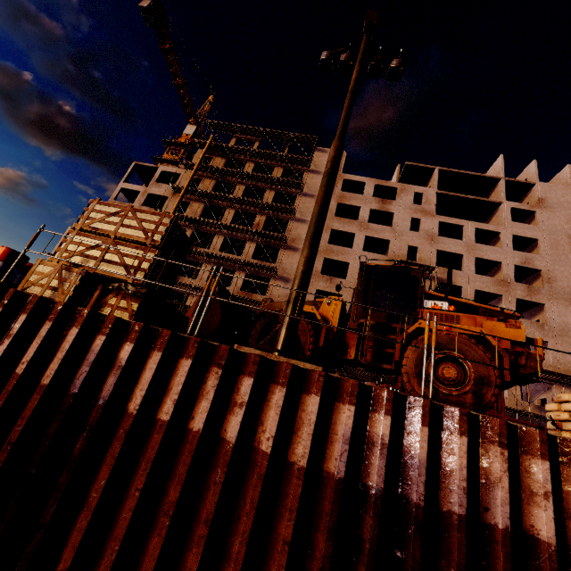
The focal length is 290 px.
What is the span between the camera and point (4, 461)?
154 inches

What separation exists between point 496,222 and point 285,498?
4187cm

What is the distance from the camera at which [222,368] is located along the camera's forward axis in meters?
4.31

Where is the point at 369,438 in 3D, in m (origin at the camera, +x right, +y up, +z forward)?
(1.17, -2.12, 3.96)

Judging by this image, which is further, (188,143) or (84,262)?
(188,143)

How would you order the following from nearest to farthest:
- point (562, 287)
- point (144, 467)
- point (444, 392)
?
point (144, 467)
point (444, 392)
point (562, 287)

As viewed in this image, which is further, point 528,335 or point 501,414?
point 528,335

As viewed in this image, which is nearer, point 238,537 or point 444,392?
point 238,537

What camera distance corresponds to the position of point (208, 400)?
414cm

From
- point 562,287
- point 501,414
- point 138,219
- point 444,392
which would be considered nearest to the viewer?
point 444,392

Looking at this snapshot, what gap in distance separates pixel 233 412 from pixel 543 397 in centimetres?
3547

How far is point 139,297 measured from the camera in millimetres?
6086

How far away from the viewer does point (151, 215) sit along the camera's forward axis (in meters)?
6.73

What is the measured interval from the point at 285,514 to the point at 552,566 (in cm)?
309

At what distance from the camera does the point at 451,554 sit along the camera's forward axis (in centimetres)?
338

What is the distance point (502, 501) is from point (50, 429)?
608 centimetres

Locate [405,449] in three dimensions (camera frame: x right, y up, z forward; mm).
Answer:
(1639, -2236, 3898)

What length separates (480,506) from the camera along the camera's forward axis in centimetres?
363

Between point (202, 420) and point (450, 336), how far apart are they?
5.61 metres

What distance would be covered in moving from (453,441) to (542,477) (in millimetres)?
1059

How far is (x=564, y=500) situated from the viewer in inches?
143

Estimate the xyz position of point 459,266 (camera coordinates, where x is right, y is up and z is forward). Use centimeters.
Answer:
(2113, 232, 3459)

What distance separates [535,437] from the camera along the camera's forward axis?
381cm
